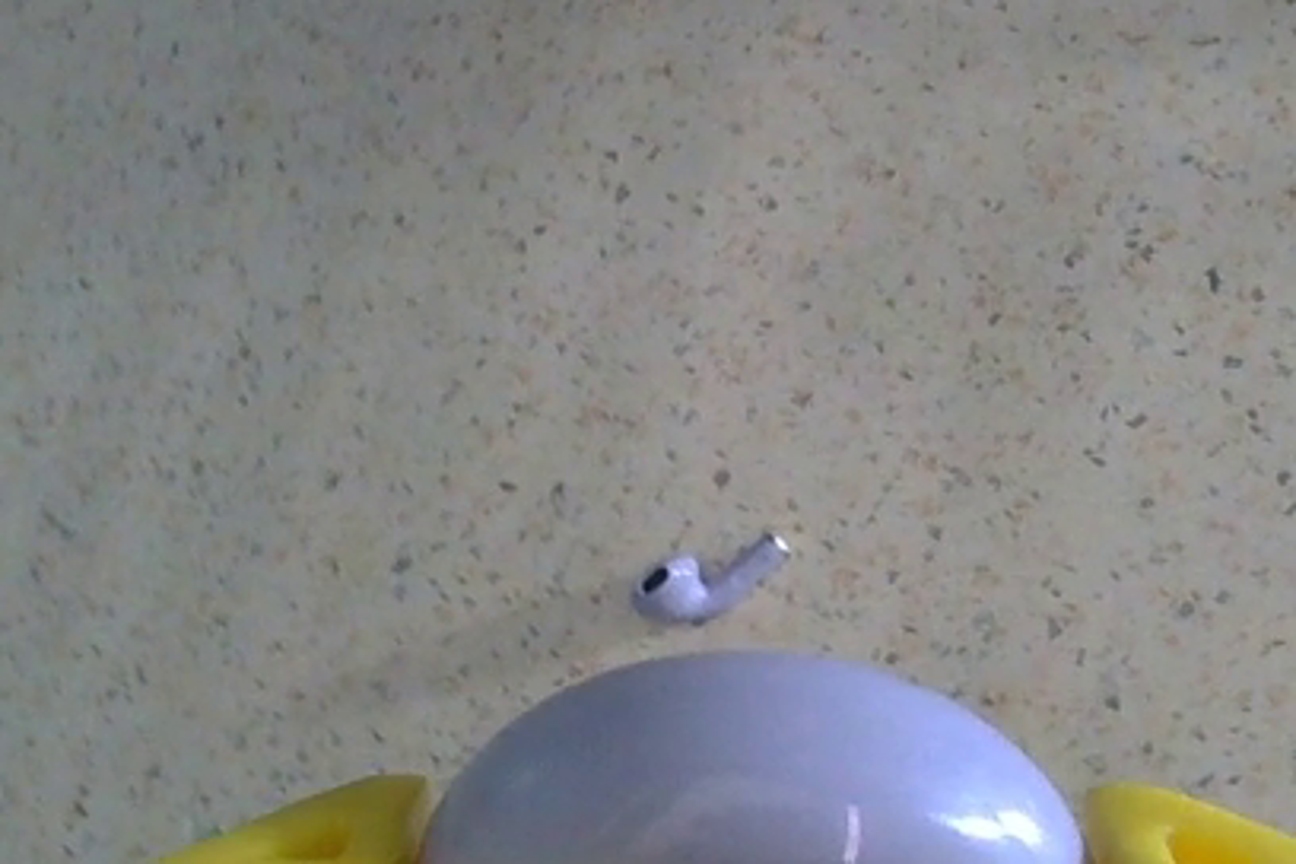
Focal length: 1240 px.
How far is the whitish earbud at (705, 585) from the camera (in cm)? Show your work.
Actual size ≈ 3.0 cm
Endpoints: (633, 603), (775, 569)
Size in pixels = √((775 - 633)² + (603 - 569)²) = 146 px
Distance from the camera = focal length · actual size / size in pixels = 1240 · 3.0 / 146 = 25.5 cm
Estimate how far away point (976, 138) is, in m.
0.27
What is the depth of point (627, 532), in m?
0.27
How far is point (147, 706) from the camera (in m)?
0.28
